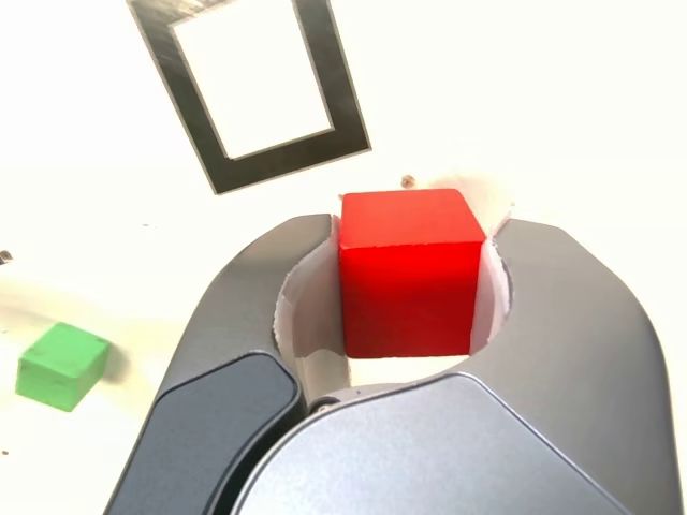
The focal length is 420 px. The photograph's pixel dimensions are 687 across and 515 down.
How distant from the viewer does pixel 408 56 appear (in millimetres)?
205

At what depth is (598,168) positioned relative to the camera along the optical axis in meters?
0.220

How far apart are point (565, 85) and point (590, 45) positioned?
0.019 meters

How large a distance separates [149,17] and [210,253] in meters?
0.133

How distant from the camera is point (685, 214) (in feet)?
0.741

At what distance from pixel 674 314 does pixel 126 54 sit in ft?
1.147

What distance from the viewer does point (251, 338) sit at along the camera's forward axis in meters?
0.079

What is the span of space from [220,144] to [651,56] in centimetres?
21.8

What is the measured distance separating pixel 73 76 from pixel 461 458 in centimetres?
26.6

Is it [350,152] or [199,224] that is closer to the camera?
[350,152]

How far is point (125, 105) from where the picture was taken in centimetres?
23.0

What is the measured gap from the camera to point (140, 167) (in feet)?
0.808

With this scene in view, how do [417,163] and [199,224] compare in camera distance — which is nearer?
[417,163]

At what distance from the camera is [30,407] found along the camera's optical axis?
1.178 feet

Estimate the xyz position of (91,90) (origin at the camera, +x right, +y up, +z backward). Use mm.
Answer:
(-136, 92, -228)

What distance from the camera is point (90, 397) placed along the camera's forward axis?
34.5 cm

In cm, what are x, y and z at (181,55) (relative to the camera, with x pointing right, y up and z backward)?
(-8.2, 10.5, -21.5)

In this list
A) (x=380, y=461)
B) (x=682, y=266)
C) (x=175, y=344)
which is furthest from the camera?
(x=175, y=344)

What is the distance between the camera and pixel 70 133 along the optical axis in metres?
0.241

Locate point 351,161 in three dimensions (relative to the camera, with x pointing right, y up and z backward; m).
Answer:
(0.006, 0.053, -0.231)

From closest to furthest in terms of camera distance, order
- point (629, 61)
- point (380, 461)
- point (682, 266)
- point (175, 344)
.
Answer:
point (380, 461)
point (629, 61)
point (682, 266)
point (175, 344)

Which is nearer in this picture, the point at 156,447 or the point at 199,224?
the point at 156,447

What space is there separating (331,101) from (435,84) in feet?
0.175
